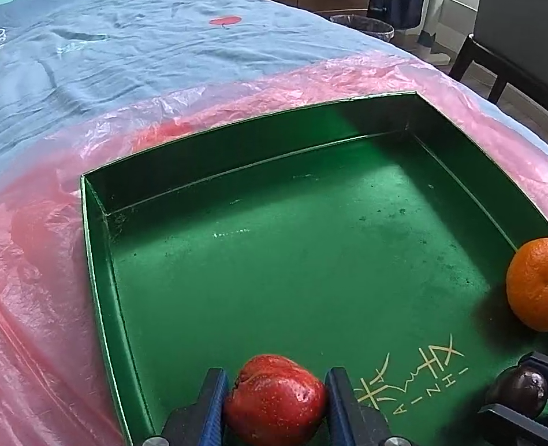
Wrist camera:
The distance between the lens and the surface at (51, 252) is 161 mm.
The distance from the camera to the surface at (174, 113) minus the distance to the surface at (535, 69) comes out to -382 mm.
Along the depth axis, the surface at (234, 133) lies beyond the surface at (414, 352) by 56 mm.
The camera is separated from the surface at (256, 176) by 207 mm.
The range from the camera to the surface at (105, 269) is 153 mm.
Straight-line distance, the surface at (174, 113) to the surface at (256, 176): 77 mm.
